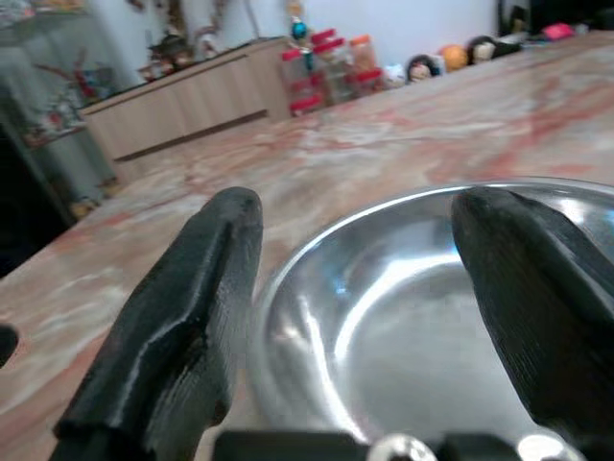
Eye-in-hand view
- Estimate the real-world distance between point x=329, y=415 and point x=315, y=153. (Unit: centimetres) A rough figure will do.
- About 43 cm apart.
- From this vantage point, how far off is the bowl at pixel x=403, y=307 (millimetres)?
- Maybe 198 mm.
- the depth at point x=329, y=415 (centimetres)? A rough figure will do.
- 15 cm, roughly.
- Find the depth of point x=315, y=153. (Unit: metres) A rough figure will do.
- The depth is 0.54 m.
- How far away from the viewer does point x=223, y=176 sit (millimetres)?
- Approximately 588 mm.
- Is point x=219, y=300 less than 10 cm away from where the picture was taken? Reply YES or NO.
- YES
